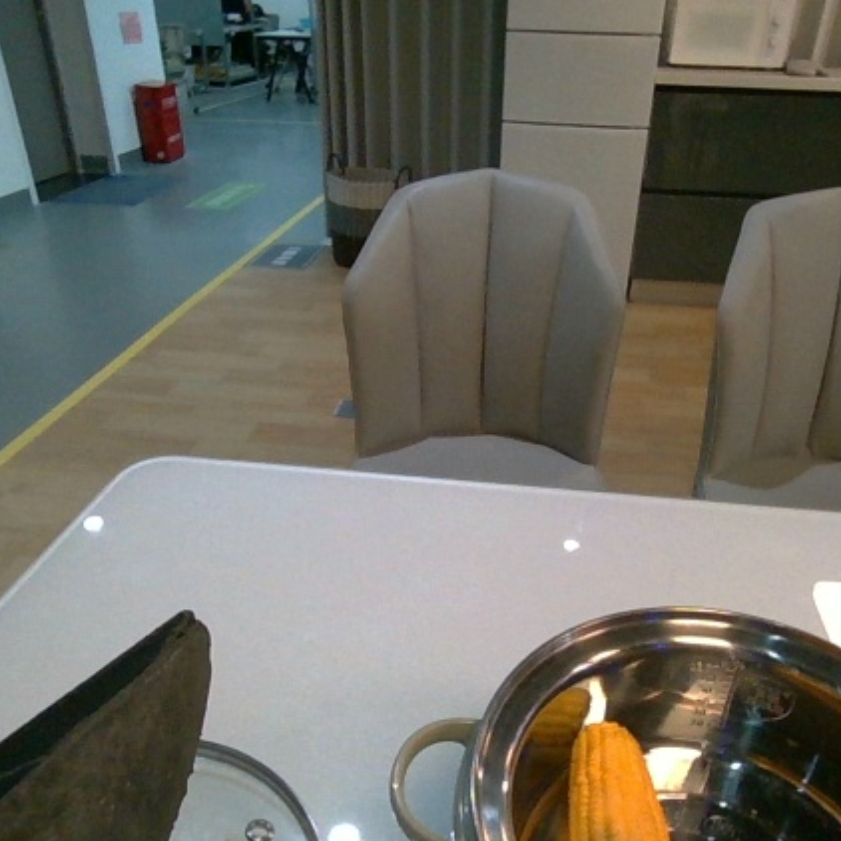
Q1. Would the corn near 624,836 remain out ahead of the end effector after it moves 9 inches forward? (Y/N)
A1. N.

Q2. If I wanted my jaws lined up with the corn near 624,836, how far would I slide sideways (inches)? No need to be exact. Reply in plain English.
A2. To be in line with the corn near 624,836, the fingertips should slide 2 inches right.

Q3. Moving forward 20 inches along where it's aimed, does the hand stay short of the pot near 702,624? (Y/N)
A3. N.

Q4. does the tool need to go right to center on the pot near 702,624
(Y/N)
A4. Y.

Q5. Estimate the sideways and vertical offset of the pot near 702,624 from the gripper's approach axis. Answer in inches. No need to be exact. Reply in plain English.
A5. The sideways and vertical offset from the gripper's axis to the pot near 702,624 is 5 inches right and 8 inches down.

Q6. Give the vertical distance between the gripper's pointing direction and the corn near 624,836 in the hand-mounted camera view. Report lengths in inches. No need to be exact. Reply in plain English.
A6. Looking through the wrist camera, the vertical separation between the gripper's forward line and the corn near 624,836 is 9 inches down.

